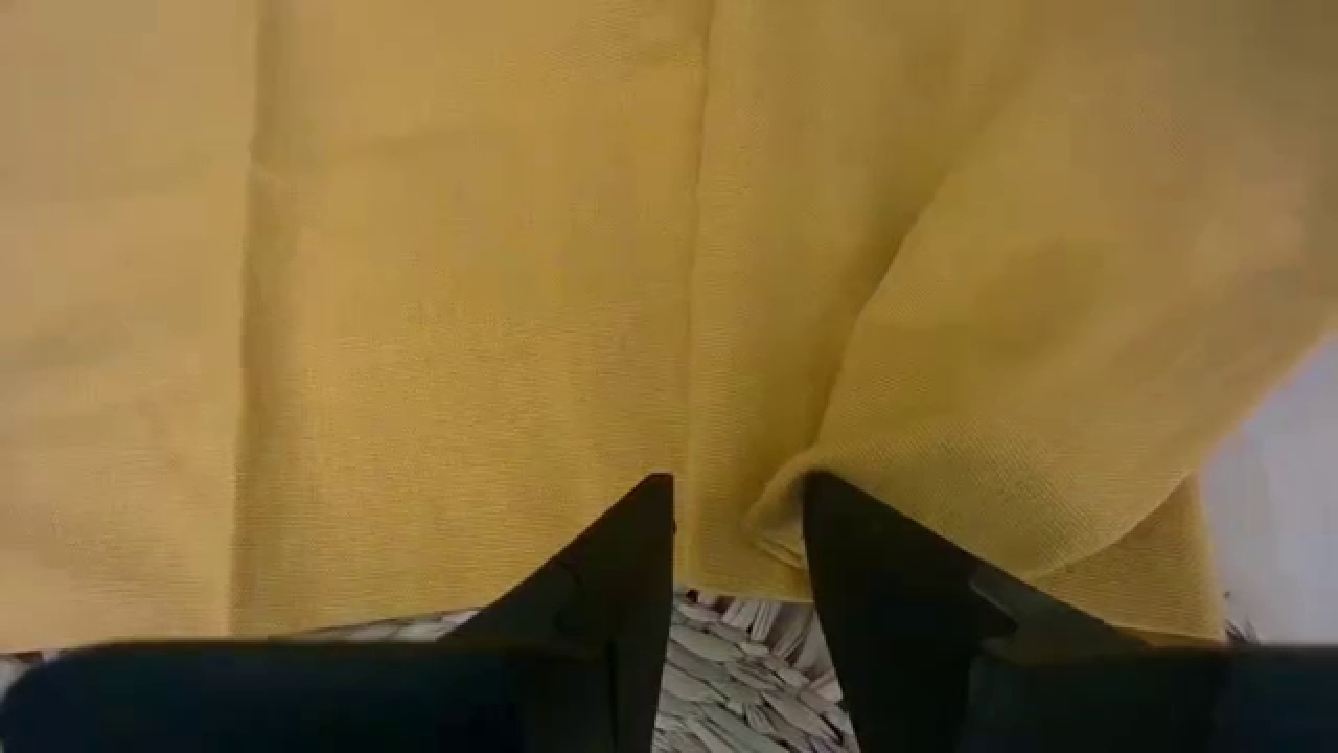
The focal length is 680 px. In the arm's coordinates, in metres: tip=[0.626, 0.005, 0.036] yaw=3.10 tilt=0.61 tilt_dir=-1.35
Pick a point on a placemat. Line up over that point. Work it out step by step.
Placemat: pixel (720, 624)
Spot straight below the gripper: (742, 503)
Gap right in the picture ≈ -0.005 m
Gap up in the picture ≈ -0.023 m
Picture right, in the arm's axes = (cos(yaw), sin(yaw)) = (cos(3.10), sin(3.10)) = (-0.999, 0.042)
Picture up, in the arm's axes = (-sin(yaw), cos(yaw)) = (-0.042, -0.999)
Move = gap right × picture right + gap up × picture up = -0.005 × (-0.999, 0.042) + (-0.023) × (-0.042, -0.999) = (0.006, 0.023) m
Goal = tip + move = (0.626, 0.005) + (0.006, 0.023) = (0.632, 0.028) m
Length of the move = √(0.006² + 0.023²) = 0.024 m
Lined up before the move (within 0.02 m)? 0.024 ≥ 0.02, so no
